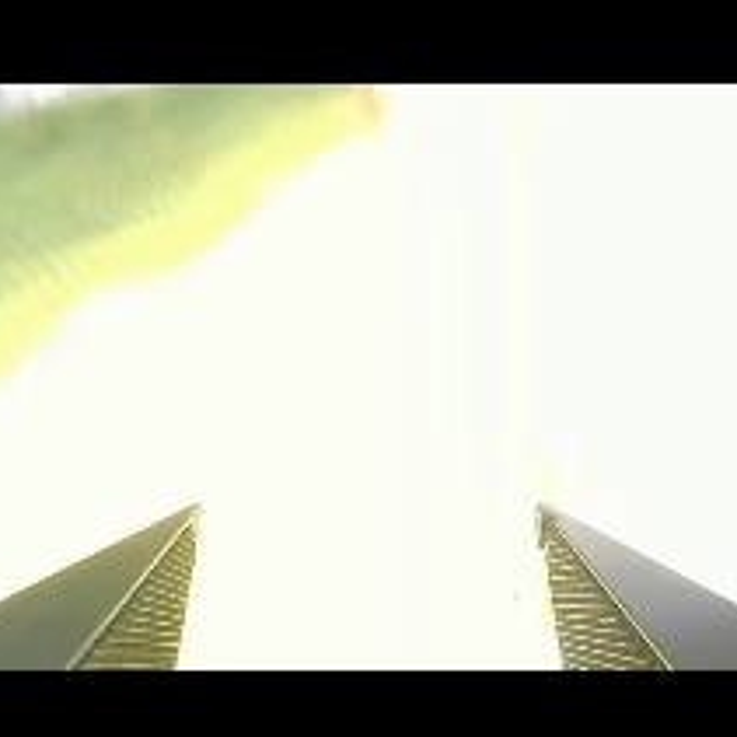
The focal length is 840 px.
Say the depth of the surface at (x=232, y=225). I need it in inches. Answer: 21.6 in
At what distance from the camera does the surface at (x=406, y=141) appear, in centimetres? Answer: 61.3 cm
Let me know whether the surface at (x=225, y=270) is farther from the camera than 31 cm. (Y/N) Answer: Y
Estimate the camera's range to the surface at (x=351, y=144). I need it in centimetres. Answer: 59.7 cm
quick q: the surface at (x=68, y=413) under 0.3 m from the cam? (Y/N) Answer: N
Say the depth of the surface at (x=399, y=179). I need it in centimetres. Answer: 60.2 cm
